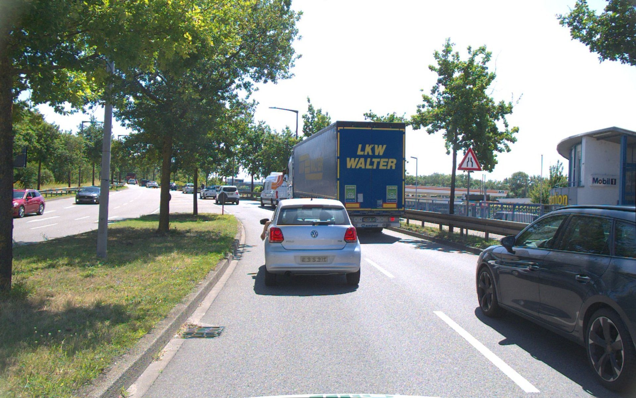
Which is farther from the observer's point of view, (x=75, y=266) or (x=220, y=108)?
(x=220, y=108)

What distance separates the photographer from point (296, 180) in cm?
3157

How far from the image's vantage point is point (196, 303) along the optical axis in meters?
7.20

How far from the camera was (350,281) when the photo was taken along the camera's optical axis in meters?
9.22

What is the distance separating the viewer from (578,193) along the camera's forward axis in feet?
103

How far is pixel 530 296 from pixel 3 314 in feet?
19.5

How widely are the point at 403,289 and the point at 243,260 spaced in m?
4.85

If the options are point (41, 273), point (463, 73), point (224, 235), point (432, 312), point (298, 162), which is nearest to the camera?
point (432, 312)

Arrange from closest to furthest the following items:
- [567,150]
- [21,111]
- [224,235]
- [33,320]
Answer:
[33,320]
[21,111]
[224,235]
[567,150]

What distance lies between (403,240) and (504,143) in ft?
18.7

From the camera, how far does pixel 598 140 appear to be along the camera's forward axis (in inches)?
1242

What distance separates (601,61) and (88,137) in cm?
7192

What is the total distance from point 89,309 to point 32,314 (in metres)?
0.61

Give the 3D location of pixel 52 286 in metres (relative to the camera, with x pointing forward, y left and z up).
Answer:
(8.27, 4.19, -1.33)

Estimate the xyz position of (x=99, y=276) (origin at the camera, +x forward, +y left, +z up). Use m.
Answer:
(9.38, 3.92, -1.35)

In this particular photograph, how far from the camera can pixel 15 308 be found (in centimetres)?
627

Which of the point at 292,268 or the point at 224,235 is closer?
the point at 292,268

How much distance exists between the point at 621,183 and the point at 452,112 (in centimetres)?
1479

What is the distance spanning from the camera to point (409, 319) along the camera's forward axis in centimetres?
678

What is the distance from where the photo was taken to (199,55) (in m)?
7.73

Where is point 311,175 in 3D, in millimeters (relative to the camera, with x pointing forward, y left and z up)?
(25535, 577, 923)

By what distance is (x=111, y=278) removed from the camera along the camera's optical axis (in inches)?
358

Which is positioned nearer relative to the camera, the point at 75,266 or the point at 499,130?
the point at 75,266
